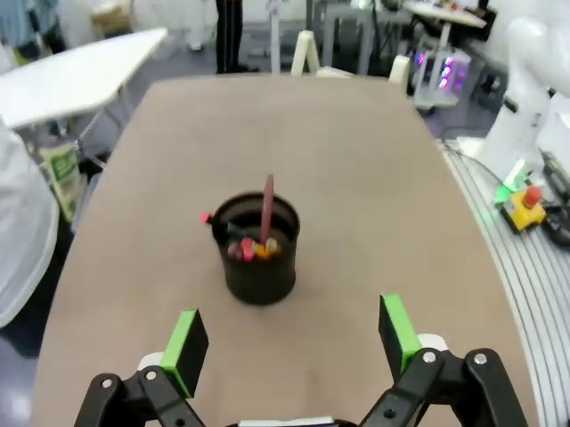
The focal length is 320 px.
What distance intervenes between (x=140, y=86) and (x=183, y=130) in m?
2.592

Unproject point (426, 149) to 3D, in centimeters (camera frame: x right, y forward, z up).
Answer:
(25.1, 54.3, 13.0)

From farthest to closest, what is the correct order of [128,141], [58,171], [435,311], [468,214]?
[58,171]
[128,141]
[468,214]
[435,311]

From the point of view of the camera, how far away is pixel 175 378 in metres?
0.108

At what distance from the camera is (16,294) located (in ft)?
1.245

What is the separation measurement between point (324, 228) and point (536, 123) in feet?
1.802

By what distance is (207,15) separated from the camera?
3133mm

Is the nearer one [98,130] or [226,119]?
[226,119]

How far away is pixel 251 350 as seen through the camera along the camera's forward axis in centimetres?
32.0

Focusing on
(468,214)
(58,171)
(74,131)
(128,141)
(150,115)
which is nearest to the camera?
(468,214)

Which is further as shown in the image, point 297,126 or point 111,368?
point 297,126

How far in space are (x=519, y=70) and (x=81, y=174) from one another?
1.908 metres

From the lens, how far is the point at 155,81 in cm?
267.3

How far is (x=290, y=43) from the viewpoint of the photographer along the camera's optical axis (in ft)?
10.353

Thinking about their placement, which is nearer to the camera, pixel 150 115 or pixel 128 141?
pixel 128 141

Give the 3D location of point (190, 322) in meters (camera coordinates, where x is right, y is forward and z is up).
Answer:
(-0.042, 0.130, -0.044)

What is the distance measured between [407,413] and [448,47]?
8.964ft

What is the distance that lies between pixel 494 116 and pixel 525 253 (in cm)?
252.5

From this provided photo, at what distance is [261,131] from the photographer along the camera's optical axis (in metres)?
0.561

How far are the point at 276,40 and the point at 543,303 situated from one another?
2164 mm

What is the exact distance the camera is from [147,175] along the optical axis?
0.485m

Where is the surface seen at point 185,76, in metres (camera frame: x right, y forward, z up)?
(-0.953, 2.700, 1.345)

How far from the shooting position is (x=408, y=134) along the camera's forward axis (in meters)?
0.569
